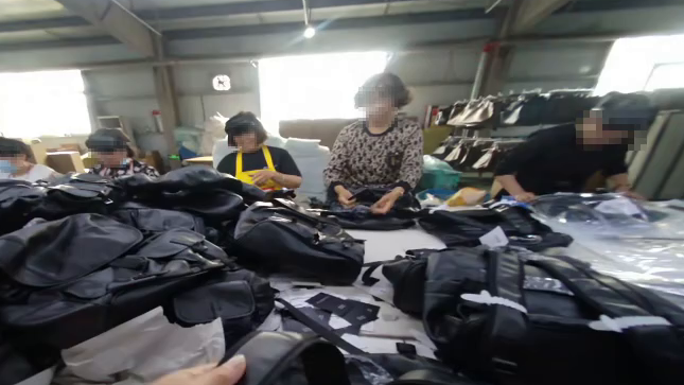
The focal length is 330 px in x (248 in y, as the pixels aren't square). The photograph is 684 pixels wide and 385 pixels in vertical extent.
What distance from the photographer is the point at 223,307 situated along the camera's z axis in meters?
0.515

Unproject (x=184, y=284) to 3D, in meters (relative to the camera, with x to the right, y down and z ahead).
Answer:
(-0.288, 0.222, 0.535)

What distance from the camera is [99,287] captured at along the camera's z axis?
47.3cm

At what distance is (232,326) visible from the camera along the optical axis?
1.612 feet

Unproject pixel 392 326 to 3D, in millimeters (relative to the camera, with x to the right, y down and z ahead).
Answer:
(109, 376, 671)

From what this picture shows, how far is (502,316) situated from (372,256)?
0.550 meters

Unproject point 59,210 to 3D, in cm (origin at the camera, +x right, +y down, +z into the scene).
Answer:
(-64.3, 4.4, 65.1)

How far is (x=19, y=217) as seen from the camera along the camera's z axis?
24.76 inches

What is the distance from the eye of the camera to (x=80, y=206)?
686 mm

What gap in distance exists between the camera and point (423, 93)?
9375mm

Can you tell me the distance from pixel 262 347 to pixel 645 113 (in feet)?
6.238

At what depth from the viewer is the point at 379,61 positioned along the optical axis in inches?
311.11

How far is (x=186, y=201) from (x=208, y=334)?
69.5cm

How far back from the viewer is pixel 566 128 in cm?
184.2

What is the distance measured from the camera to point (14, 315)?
0.373 m

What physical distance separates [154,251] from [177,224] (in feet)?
0.817
